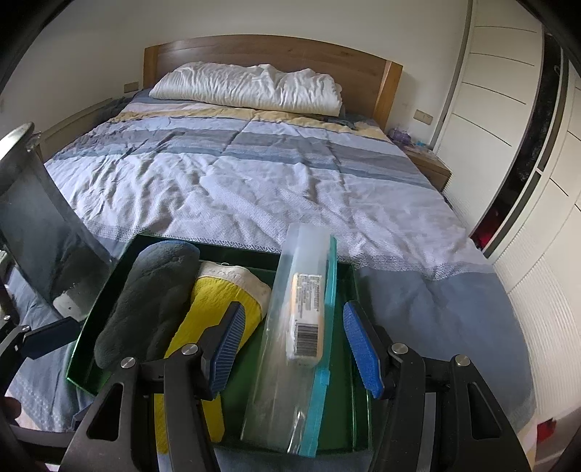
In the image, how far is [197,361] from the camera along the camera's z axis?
0.075 meters

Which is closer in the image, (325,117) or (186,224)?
(186,224)

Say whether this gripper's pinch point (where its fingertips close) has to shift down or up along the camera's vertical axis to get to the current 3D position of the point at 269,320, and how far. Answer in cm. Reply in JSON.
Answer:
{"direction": "down", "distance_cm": 3.4}

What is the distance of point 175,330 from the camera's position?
18.2cm

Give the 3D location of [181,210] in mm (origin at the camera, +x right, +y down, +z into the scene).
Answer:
(-194, -67, 353)

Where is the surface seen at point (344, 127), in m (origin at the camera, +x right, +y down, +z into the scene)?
(0.244, -0.580, 0.956)

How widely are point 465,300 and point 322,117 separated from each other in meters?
1.065

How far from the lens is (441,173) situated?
1.257m

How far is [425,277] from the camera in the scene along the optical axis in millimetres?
326

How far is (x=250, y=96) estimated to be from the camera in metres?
0.900

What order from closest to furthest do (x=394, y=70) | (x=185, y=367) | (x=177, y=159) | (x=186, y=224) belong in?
(x=185, y=367) → (x=186, y=224) → (x=177, y=159) → (x=394, y=70)

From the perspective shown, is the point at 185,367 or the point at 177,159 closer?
the point at 185,367

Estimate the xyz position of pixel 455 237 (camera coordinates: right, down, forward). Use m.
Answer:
(0.372, -0.026, 0.421)

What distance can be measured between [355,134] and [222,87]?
696 millimetres

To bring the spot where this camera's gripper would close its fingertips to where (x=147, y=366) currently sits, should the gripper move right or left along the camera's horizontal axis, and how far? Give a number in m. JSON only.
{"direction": "left", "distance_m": 0.061}

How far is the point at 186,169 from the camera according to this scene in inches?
17.97

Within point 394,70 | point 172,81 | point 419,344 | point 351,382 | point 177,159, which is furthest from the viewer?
point 394,70

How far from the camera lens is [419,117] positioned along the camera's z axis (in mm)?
1333

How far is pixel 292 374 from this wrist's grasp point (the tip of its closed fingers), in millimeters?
95

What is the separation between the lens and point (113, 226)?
11.71 inches

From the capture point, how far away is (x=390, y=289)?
0.962ft

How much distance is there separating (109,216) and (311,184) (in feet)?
1.362

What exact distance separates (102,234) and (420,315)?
20.29 inches

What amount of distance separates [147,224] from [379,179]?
1.818ft

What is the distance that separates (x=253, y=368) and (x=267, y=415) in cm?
5.2

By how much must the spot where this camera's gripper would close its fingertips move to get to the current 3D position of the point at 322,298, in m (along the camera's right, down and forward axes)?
(0.023, 0.005, 0.054)

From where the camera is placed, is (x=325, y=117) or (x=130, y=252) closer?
(x=130, y=252)
